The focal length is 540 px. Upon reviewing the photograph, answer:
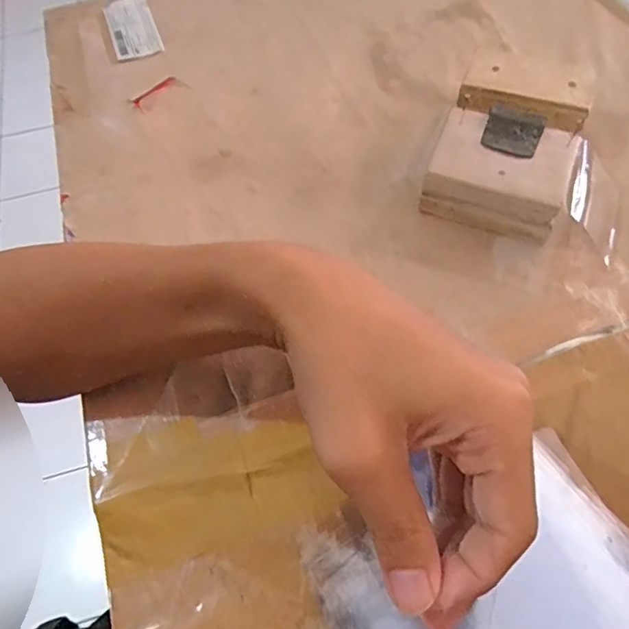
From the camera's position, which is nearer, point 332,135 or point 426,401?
point 426,401

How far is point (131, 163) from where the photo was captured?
0.391 metres

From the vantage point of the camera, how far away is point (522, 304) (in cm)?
30.0

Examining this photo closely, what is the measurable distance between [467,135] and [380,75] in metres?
0.141

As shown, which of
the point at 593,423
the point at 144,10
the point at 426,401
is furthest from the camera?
the point at 144,10

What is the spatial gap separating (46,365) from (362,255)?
18.5 cm

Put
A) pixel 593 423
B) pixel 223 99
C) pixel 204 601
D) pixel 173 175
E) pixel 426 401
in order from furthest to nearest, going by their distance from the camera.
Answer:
pixel 223 99, pixel 173 175, pixel 593 423, pixel 204 601, pixel 426 401

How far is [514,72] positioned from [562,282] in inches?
6.21

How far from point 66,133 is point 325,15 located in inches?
10.75

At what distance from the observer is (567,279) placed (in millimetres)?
306

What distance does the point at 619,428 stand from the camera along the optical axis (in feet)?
0.868

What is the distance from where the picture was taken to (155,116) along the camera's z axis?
416mm

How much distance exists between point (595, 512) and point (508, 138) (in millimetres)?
213

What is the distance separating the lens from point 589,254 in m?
0.317

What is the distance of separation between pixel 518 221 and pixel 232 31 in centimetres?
35.8

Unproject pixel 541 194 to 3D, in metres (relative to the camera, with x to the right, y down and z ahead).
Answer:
(0.129, -0.068, 0.305)

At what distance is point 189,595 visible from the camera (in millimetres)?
239

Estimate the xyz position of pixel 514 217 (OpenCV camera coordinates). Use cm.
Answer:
(11.5, -5.6, 31.1)

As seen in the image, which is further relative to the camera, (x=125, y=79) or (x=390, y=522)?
(x=125, y=79)

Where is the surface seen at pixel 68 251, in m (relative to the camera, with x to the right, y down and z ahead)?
(-0.118, -0.030, 0.258)

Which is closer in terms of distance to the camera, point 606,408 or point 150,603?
point 150,603

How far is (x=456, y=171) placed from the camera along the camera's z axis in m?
0.310

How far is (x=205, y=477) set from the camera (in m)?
0.264
